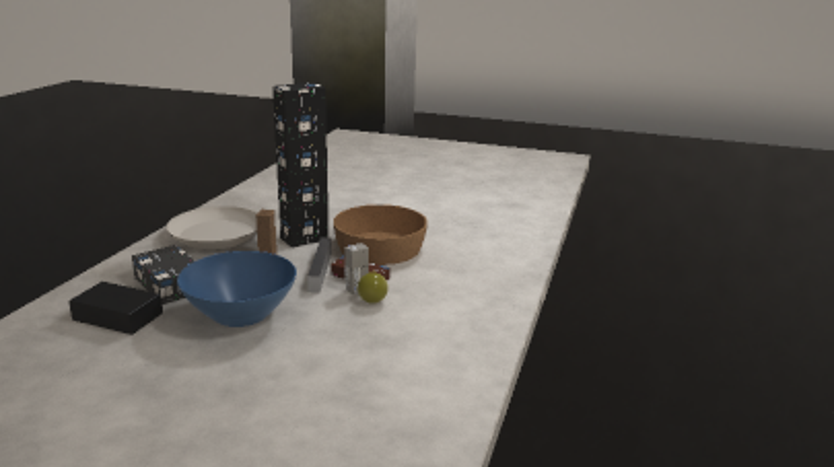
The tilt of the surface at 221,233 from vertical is 84°.
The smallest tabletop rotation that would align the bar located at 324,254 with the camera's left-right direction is 90°.
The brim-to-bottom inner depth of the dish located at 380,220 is 4.2 cm.
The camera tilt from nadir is 67°.
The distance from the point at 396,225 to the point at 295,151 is 20.9 cm.
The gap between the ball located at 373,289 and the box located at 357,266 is 1.0 cm.
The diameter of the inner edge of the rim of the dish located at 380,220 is 13.6 cm.
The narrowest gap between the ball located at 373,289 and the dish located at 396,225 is 8.4 cm.
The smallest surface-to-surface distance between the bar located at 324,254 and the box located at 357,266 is 3.3 cm.
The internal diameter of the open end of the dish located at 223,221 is 14.6 cm.
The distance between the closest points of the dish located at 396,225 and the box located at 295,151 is 1.5 cm.
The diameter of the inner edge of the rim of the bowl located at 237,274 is 13.9 cm.
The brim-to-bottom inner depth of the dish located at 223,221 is 1.8 cm.
